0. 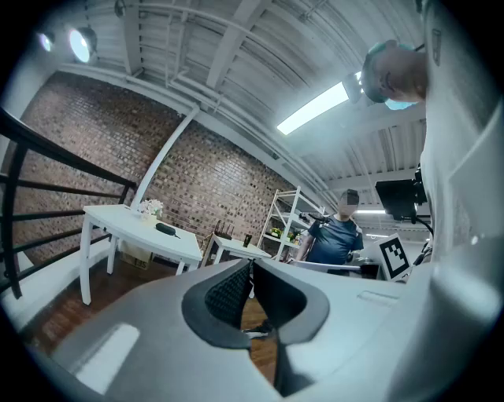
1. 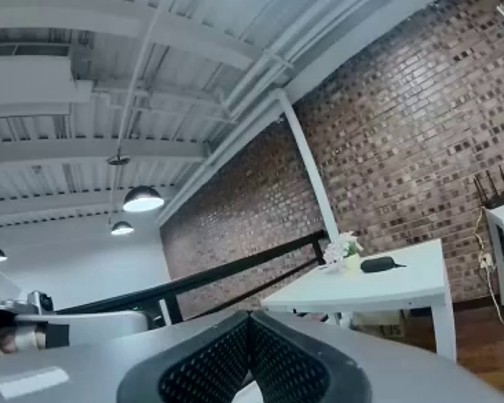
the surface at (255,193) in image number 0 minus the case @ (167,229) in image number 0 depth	1489 millimetres
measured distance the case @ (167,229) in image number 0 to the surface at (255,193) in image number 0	1680 millimetres
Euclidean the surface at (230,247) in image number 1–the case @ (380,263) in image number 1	2706 millimetres
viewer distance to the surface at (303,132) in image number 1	2130 millimetres
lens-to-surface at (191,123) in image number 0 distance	1708 millimetres
